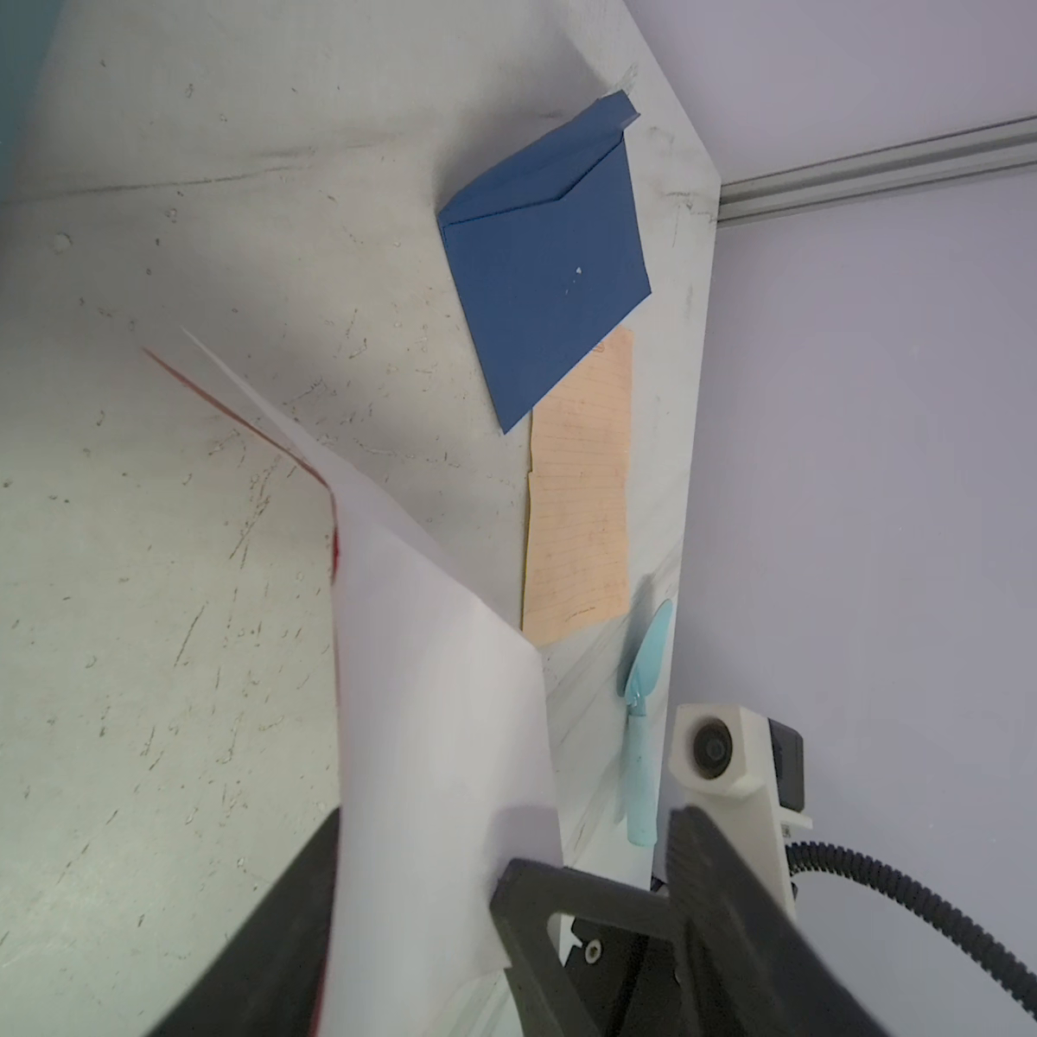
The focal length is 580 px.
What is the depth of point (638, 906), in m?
0.173
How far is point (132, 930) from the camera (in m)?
0.194
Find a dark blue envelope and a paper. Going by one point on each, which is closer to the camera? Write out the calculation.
Dark blue envelope: at (542, 239), depth ≈ 34.6 cm
Paper: at (576, 588), depth ≈ 42.1 cm
Compare the depths: 34.6 < 42.1
Closer: dark blue envelope
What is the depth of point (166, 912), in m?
0.203
